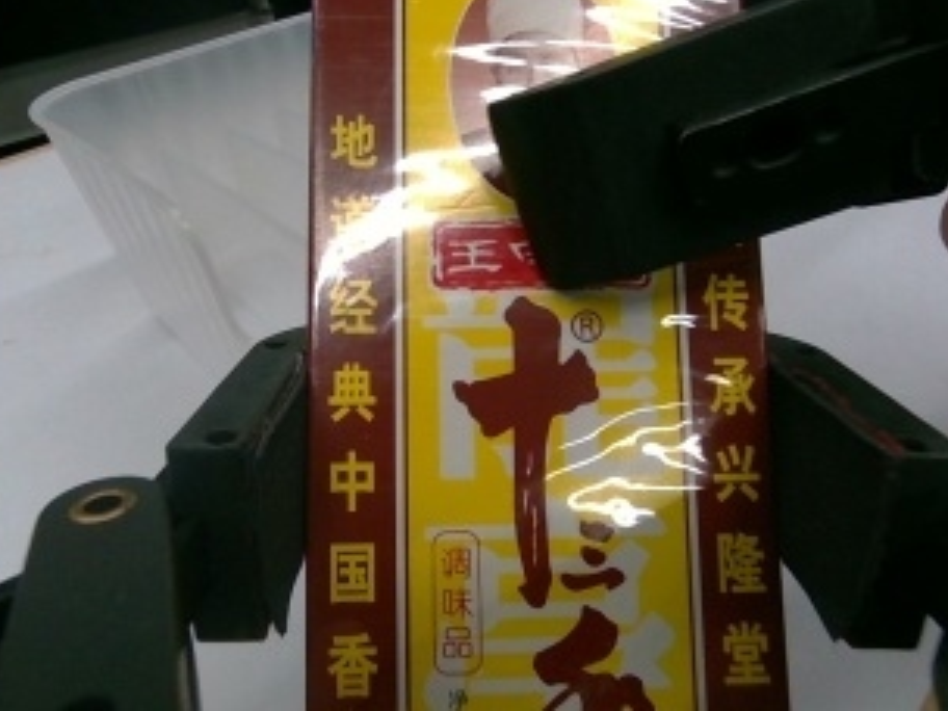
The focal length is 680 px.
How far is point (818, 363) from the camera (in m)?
0.08
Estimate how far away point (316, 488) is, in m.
0.08
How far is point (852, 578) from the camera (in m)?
0.07
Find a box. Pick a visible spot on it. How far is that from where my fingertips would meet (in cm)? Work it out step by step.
Where the fingertips would meet: at (522, 382), depth ≈ 11.4 cm
Box: at (544, 575), depth ≈ 7.8 cm
Forward = object depth − fingertip depth = 7.8 − 11.4 = -3.6 cm
Right of the fingertips ≈ 0.0 cm
Down from the fingertips ≈ 2.0 cm
Total distance = √(forward² + right² + down²) = √((-3.6)² + 0.0² + 2.0²) = 4.1 cm
